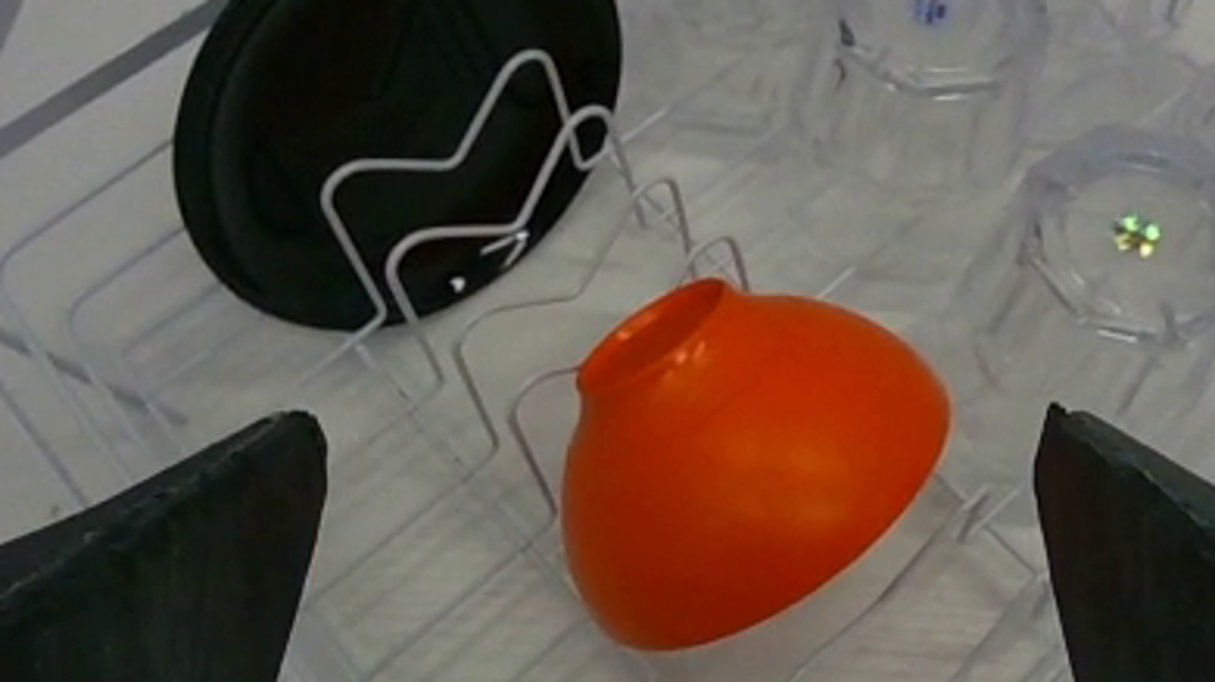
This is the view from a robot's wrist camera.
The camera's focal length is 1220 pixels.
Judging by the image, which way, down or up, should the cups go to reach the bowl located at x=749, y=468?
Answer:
down
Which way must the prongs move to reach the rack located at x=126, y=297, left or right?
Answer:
left
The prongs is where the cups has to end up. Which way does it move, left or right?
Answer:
left
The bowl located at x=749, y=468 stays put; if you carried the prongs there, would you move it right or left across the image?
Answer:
right
